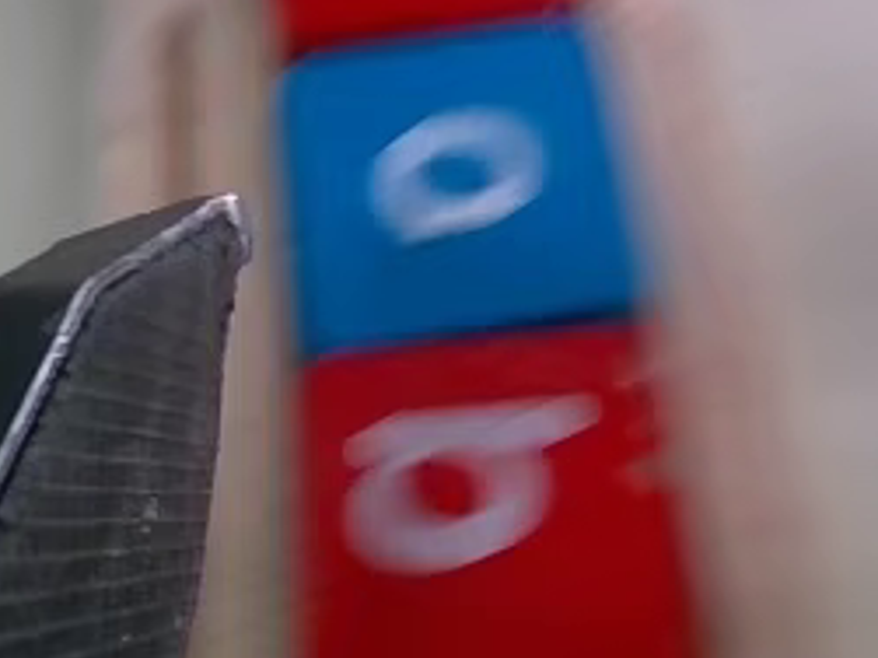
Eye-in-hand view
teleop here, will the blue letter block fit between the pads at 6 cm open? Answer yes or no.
yes
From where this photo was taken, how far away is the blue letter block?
13.3 cm
